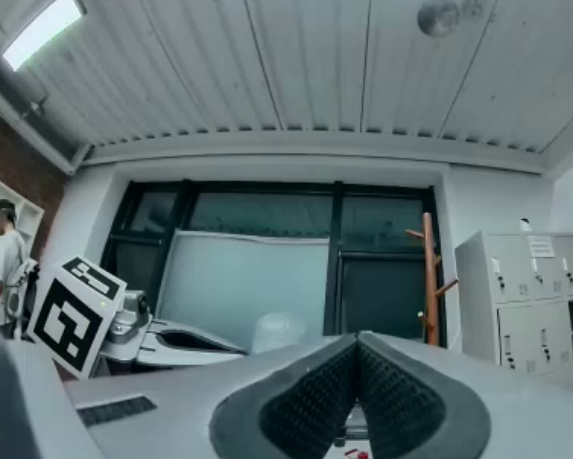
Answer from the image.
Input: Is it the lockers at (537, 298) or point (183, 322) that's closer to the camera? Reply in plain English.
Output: Comparing the lockers at (537, 298) with point (183, 322), the nearer to the camera is the lockers at (537, 298).
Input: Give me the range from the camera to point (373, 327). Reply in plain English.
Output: Point (373, 327) lies at roughly 1.77 metres from the camera.
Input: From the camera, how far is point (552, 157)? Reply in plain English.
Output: The scene depth at point (552, 157) is 1.18 metres.
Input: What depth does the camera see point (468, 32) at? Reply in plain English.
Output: The camera is separated from point (468, 32) by 0.81 metres.
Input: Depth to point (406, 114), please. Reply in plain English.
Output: From the lens, point (406, 114) is about 1.57 metres away.
